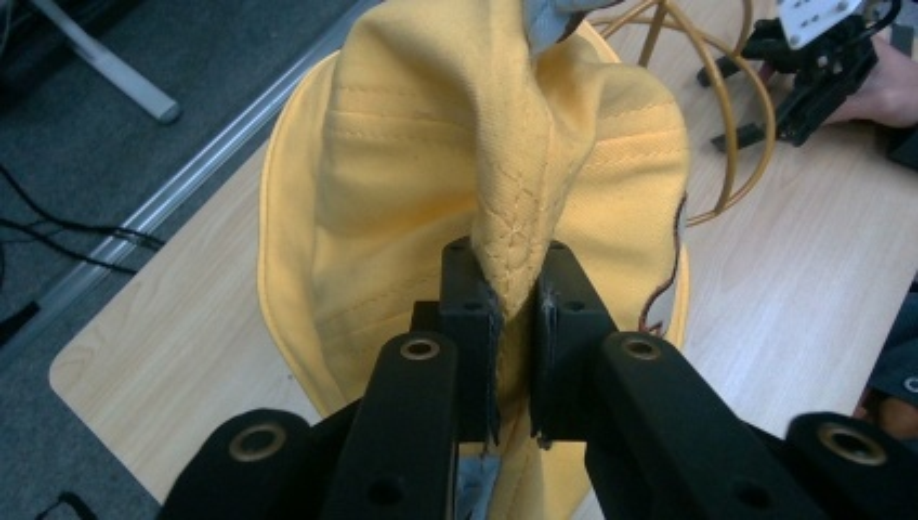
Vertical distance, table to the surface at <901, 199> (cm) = 0.0
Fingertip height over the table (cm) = 30.9
